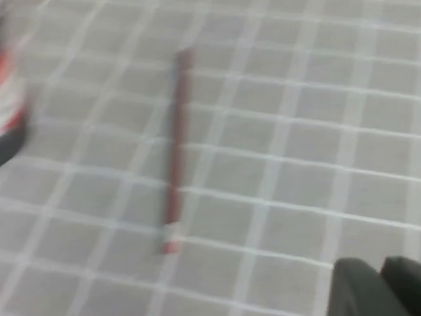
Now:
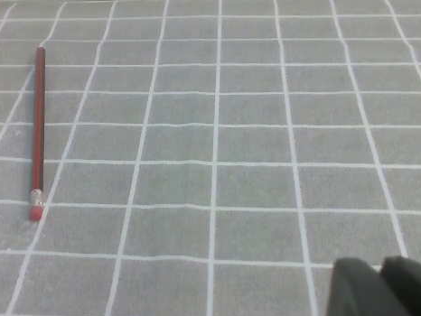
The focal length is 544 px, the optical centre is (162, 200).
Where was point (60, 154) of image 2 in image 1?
[195, 182]
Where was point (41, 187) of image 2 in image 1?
[176, 218]
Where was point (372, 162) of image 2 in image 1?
out of view
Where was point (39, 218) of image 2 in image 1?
[173, 251]
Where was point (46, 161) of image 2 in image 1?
[182, 188]
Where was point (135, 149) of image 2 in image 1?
[265, 186]
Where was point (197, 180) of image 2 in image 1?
[323, 233]
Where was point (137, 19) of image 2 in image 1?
[284, 18]
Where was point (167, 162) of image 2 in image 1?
[296, 207]
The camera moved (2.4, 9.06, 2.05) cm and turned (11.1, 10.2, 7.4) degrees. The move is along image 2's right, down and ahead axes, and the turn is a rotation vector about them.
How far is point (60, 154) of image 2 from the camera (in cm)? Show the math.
Match in image 1: (195, 182)
Lens distortion: small
With the camera's turn undone = (195, 182) rotated by (-11.1, -10.2, -7.4) degrees = (102, 290)
Parallax in y = 290 - 154 = 136 px
Pixels from centre = 290 - 200 = 90 px
Depth = (focal length * move down - pixels from centre * move ahead) / parallax = (544 * 9.06 - 90 * 2.05) / 136 = (4928.64 - 184.5) / 136 = 4744.14 / 136 = 34.9 cm
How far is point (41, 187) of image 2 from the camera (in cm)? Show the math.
Match in image 1: (176, 218)
Lens distortion: small
With the camera's turn undone = (176, 218) rotated by (-11.1, -10.2, -7.4) degrees = (87, 331)
Parallax in y = 331 - 187 = 144 px
Pixels from centre = 331 - 200 = 131 px
Depth = (focal length * move down - pixels from centre * move ahead) / parallax = (544 * 9.06 - 131 * 2.05) / 144 = (4928.64 - 268.55) / 144 = 4660.09 / 144 = 32.4 cm
